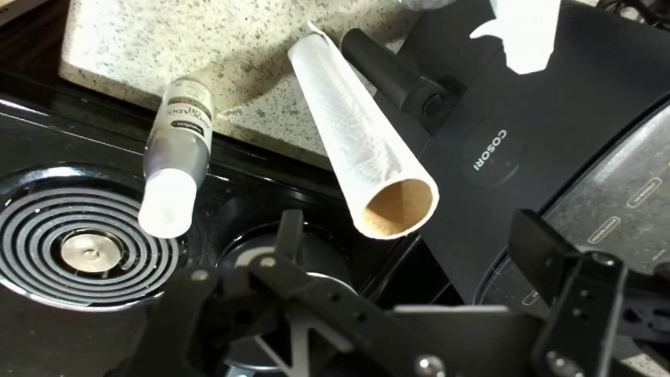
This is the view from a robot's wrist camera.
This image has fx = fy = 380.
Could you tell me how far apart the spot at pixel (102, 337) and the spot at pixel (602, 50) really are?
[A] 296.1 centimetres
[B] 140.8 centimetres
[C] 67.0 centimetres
C

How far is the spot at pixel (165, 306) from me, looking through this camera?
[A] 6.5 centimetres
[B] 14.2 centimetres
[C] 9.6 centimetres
C

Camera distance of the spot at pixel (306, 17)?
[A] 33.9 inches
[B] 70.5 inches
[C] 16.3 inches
C

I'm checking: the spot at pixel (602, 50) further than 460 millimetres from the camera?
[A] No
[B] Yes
A

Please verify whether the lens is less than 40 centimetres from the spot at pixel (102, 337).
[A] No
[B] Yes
A

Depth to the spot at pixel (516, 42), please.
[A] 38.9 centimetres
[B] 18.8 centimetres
B

